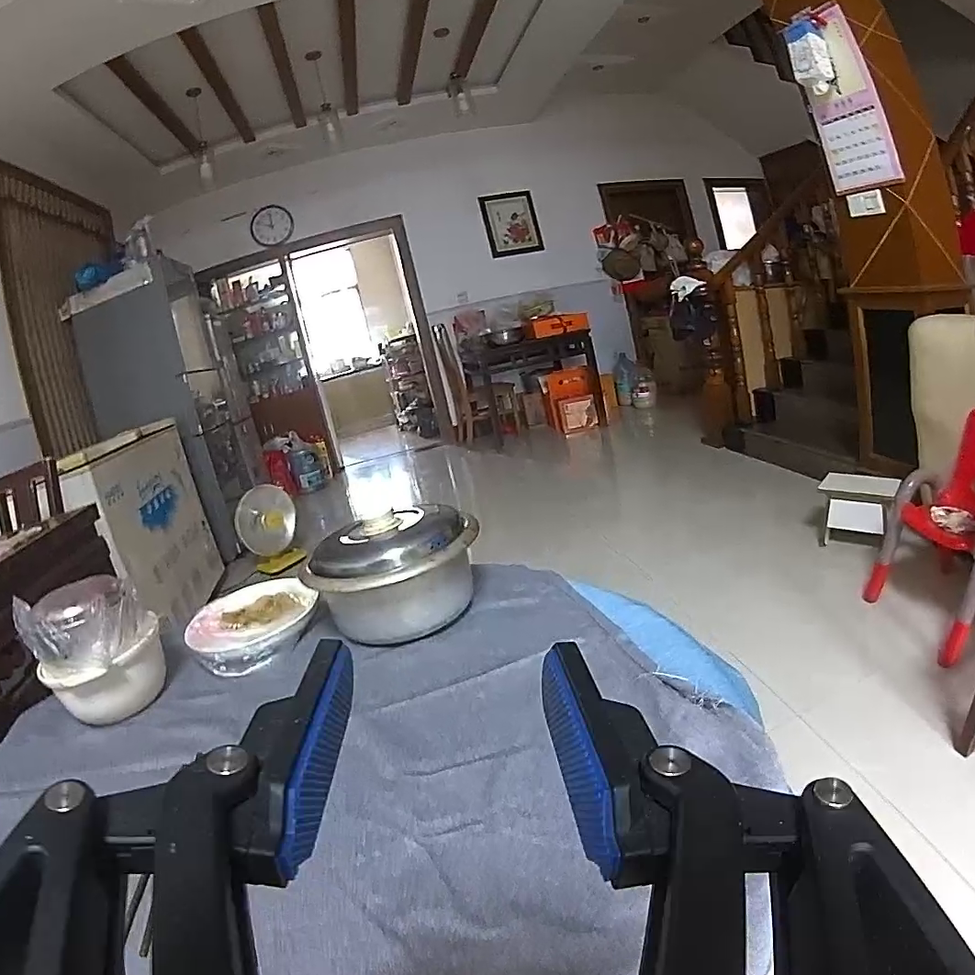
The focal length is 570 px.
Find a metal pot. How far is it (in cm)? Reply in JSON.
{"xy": [394, 577], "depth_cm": 59.3}
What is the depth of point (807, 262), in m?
2.66
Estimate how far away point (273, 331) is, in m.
4.50
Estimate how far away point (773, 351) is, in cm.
278.5
